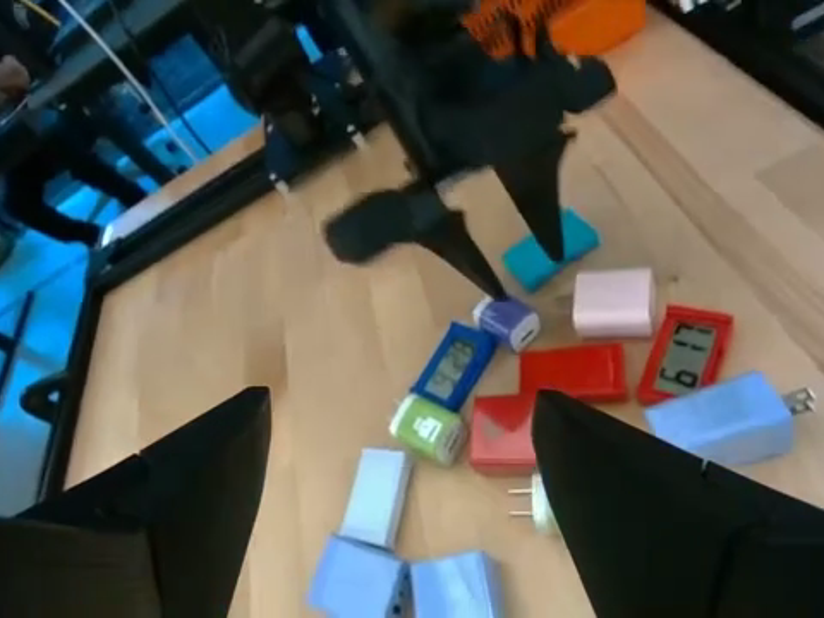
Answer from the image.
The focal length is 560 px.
If the blue plug adapter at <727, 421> got shoved away from the light blue block at <455, 581>, would it move to the right from the camera's view?
yes
If one sentence says the blue plug adapter is not left of centre and another says the blue plug adapter is not right of centre, which sentence is correct, the first or the second?
the first
With the camera's rightward direction counted as positive, is the sideways correction the gripper needs to line up with the light blue block at <455, 581> negative or positive?
positive
